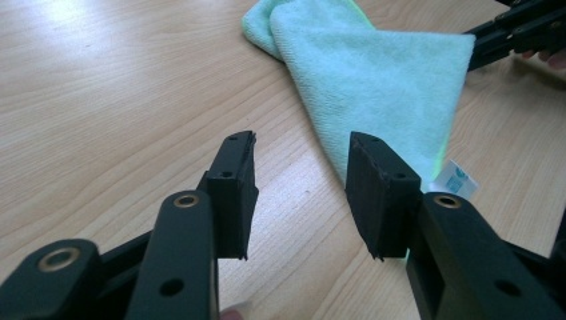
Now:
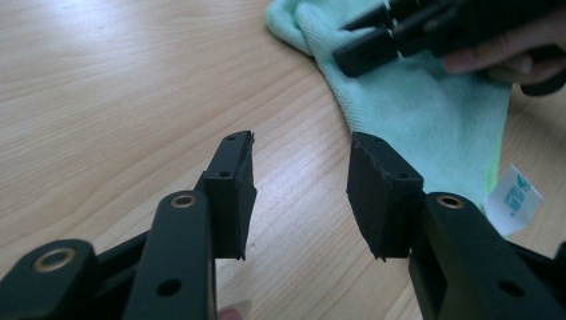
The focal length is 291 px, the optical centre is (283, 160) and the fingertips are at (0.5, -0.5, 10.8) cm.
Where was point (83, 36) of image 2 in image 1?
[72, 54]
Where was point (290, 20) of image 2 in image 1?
[264, 28]
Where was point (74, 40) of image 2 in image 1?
[63, 58]
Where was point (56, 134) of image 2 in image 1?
[50, 139]
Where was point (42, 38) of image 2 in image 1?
[34, 56]
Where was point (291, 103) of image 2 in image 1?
[260, 105]
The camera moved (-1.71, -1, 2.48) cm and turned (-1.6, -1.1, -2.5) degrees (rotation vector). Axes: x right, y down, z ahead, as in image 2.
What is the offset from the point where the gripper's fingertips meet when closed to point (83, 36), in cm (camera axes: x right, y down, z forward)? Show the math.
In image 1: (72, 54)
Lens distortion: small
Corrected for the turn = (72, 54) rotated by (1.6, 1.1, 2.5) degrees = (83, 37)
Shift in y = 37 - 36 = 1 px, too small to triangulate
Depth by eye ≈ 20.7 cm
Right of the camera ≈ -14.4 cm
Down from the camera ≈ -8.9 cm
From the fingertips = (right, down, depth) - fingertips = (-14.4, -8.9, 20.7) - (0.5, -0.5, 10.8) = (-14.9, -8.4, 9.9) cm
Would closing now pinch that exact spot? no
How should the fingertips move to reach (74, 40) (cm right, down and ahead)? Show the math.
In image 1: (63, 58)
Lens distortion: small
Corrected for the turn = (63, 58) rotated by (1.6, 1.1, 2.5) degrees = (74, 41)
Shift in y = 41 - 40 = 1 px, too small to triangulate
Depth by eye ≈ 20.4 cm
Right of the camera ≈ -14.8 cm
Down from the camera ≈ -8.5 cm
From the fingertips = (right, down, depth) - fingertips = (-14.8, -8.5, 20.4) - (0.5, -0.5, 10.8) = (-15.3, -8.0, 9.6) cm
Would closing now pinch that exact spot? no
